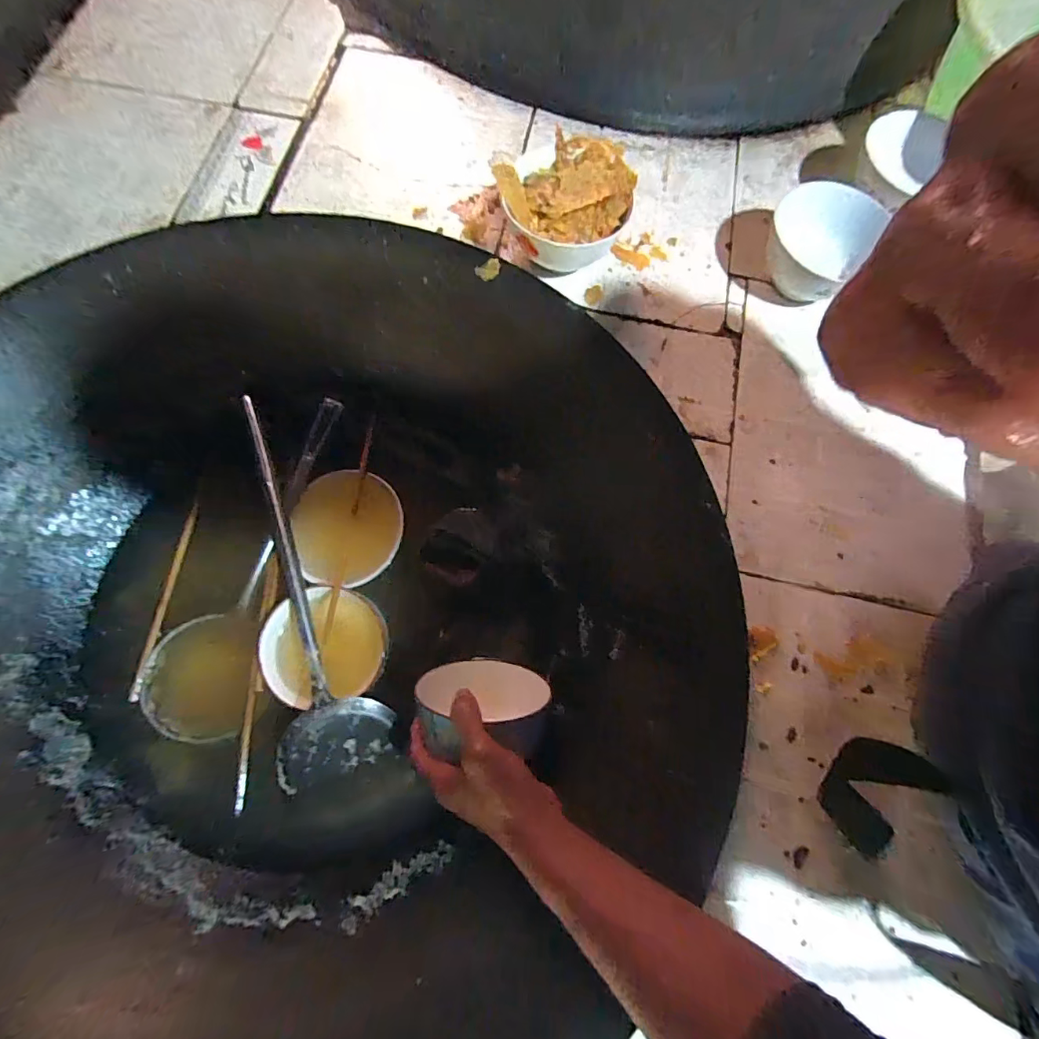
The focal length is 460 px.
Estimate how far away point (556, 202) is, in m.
0.436
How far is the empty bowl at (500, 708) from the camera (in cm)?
44.1
